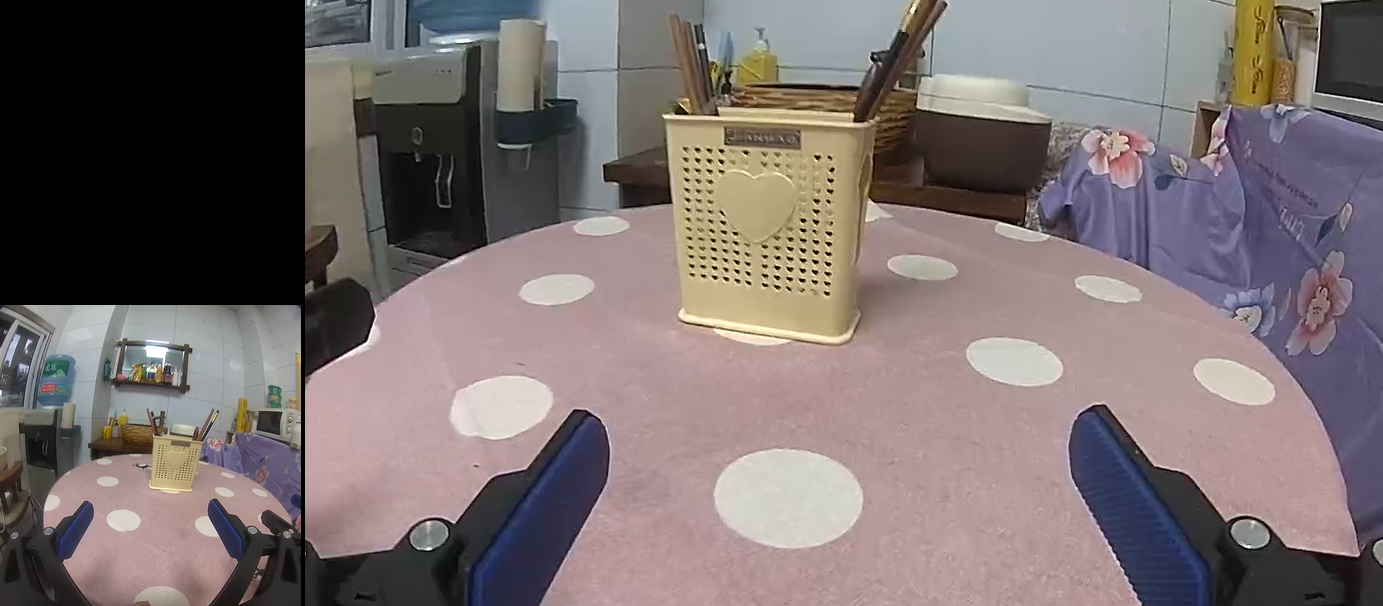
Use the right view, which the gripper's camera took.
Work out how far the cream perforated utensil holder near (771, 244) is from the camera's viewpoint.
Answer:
About 39.3 cm
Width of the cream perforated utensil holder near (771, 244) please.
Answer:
About 13.6 cm
